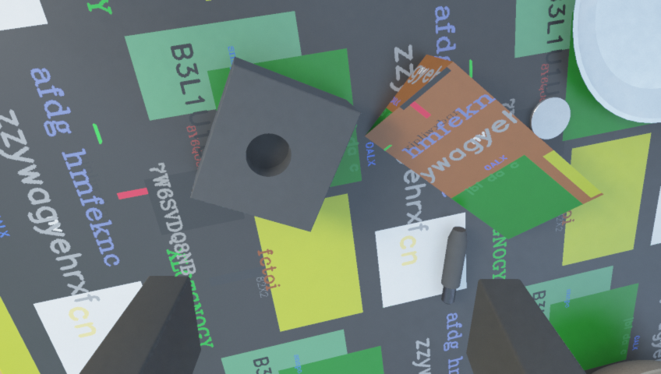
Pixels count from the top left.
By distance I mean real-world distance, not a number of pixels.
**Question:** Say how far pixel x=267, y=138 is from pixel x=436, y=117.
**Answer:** ~8.8 centimeters

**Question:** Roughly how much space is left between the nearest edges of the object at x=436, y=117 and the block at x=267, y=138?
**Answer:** ~1.8 centimeters

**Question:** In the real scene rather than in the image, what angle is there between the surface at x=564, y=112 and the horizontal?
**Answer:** ~0 degrees

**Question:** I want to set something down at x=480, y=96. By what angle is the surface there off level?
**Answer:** ~31 degrees

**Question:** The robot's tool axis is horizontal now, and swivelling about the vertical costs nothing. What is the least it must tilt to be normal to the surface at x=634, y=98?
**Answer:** ~68 degrees

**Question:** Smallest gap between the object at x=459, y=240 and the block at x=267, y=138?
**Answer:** ~9.4 centimeters

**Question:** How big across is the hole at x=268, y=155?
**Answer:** ~2.1 centimeters

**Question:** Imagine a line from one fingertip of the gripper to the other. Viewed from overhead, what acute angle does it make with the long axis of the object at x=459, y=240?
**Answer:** ~88 degrees

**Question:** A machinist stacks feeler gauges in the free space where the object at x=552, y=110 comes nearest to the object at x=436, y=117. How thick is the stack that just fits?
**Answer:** ~0.5 centimeters

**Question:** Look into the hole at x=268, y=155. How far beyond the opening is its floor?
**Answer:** ~1.3 centimeters

